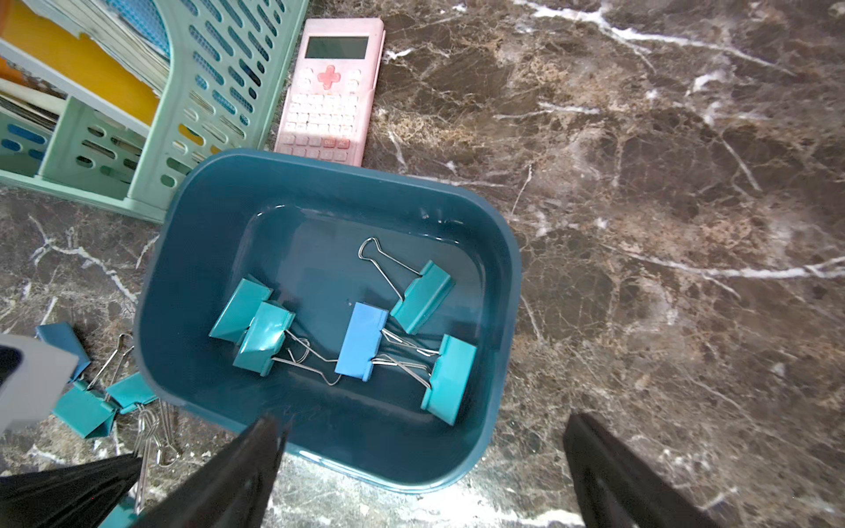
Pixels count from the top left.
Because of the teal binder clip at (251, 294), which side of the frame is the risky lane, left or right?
left
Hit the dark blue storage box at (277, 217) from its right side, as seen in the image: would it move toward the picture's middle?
no
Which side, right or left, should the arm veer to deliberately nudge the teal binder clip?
left
